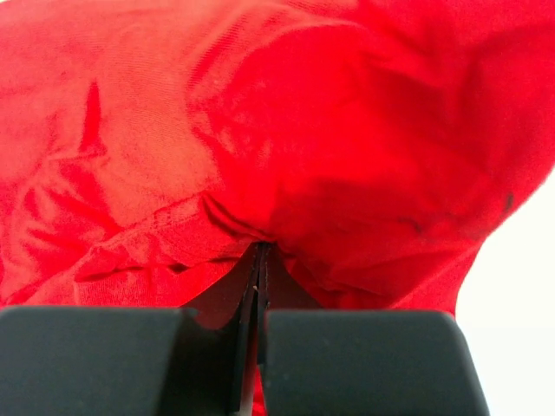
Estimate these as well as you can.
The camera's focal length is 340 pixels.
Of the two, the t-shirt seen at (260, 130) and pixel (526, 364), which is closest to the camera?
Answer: The t-shirt seen at (260, 130), I think.
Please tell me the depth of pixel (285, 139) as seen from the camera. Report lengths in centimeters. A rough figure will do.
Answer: It's roughly 12 cm from the lens.
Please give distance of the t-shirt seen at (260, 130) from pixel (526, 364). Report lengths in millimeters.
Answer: The distance is about 153 mm.
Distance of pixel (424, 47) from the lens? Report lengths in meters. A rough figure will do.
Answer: Roughly 0.11 m.
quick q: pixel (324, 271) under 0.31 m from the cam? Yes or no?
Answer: yes
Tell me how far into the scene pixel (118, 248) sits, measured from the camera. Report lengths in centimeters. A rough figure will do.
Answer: Somewhere near 14 cm.
